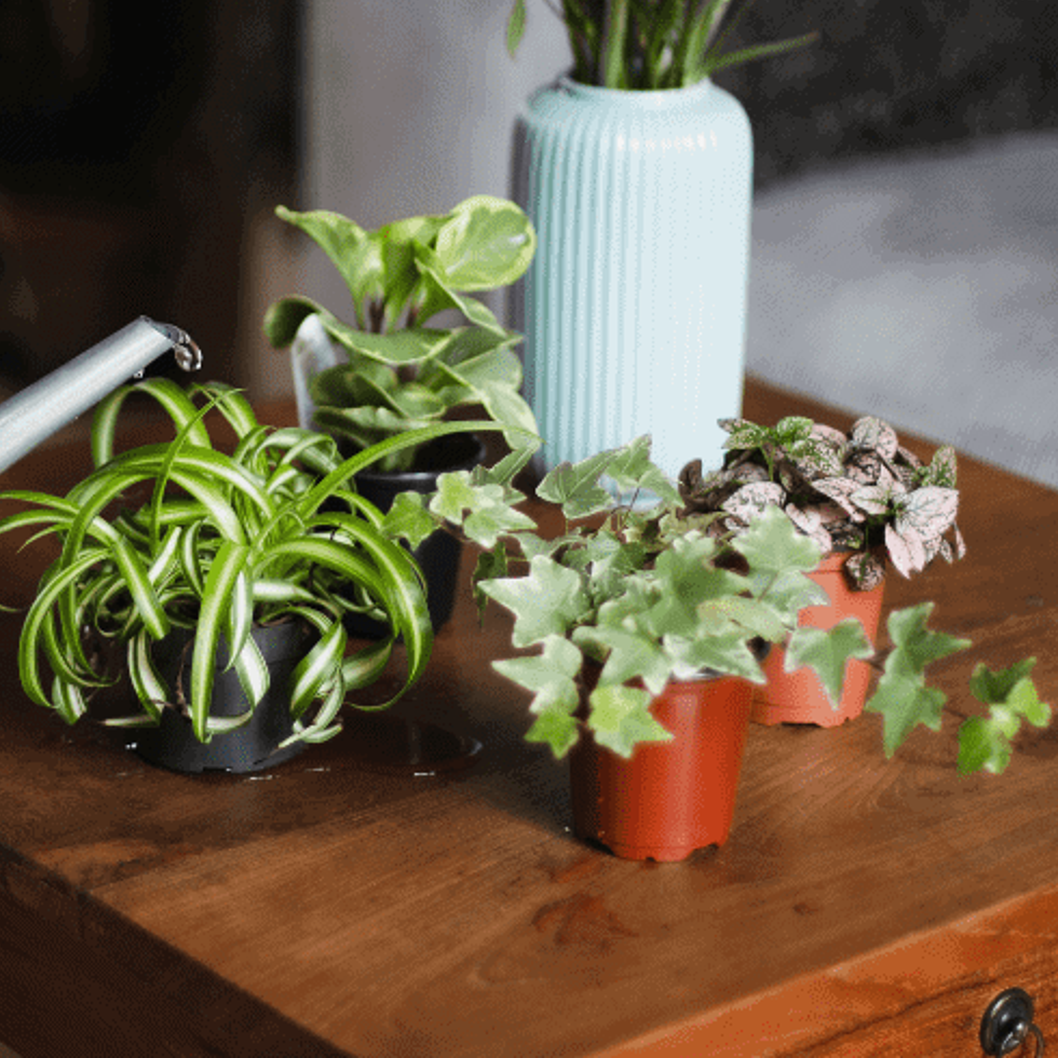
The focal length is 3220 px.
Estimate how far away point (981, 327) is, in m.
2.195
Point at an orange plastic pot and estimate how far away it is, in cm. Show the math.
Pixel: (668, 776)
Edge pixels: (599, 843), (750, 683)
Apparent size = √((750 - 599)² + (843 - 683)²) = 220 px
Physical size ≈ 9.0 cm
Distance = focal length · physical size / apparent size = 3220 · 9.0 / 220 = 131.7 cm
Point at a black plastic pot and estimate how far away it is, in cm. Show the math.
Pixel: (437, 543)
Edge pixels: (428, 622), (430, 441)
Apparent size = √((430 - 428)² + (622 - 441)²) = 181 px
Physical size ≈ 8.5 cm
Distance = focal length · physical size / apparent size = 3220 · 8.5 / 181 = 151.2 cm
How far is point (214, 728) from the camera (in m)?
1.361
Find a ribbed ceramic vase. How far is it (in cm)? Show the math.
Pixel: (635, 266)
Edge pixels: (635, 93), (657, 463)
Apparent size = √((657 - 635)² + (463 - 93)²) = 371 px
Physical size ≈ 19.0 cm
Distance = focal length · physical size / apparent size = 3220 · 19.0 / 371 = 164.9 cm
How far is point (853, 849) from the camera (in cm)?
133.9
